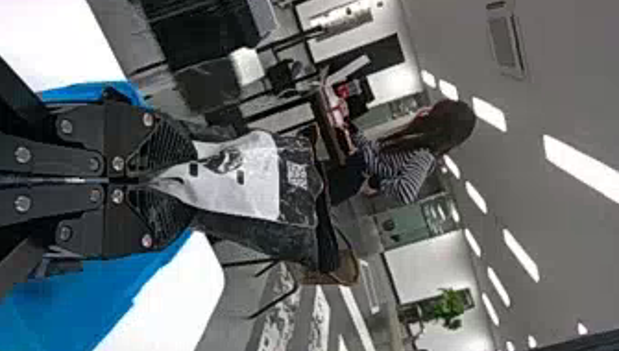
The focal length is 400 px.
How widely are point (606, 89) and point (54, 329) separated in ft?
11.137

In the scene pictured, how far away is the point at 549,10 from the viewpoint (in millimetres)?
3129

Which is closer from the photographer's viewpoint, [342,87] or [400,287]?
[342,87]

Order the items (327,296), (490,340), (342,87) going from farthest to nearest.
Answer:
(490,340) > (327,296) > (342,87)

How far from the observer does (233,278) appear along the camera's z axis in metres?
2.554

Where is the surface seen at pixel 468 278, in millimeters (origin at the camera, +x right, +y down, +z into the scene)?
(2603, 1683, 6463)

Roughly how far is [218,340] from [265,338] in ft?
1.947

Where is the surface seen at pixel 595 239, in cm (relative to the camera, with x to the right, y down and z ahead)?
(257.9, 57.6, 349.9)

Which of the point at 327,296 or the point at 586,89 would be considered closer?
the point at 586,89

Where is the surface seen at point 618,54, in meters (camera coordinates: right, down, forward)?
(1.993, -0.783, 2.508)

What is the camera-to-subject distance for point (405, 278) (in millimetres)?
6671

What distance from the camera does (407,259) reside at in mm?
6676

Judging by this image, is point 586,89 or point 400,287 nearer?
point 586,89

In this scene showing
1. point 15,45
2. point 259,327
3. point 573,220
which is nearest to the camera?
point 15,45

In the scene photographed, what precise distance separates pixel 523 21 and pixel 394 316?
4.961 metres

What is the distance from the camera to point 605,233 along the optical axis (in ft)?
10.868

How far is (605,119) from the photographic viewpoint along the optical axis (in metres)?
2.849

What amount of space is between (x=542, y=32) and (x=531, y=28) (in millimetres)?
179

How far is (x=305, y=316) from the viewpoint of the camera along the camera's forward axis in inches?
141.15

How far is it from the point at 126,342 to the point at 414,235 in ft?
21.537

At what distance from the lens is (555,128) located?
3606 millimetres

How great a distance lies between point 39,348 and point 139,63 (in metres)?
2.393

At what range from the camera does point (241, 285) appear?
2.616m
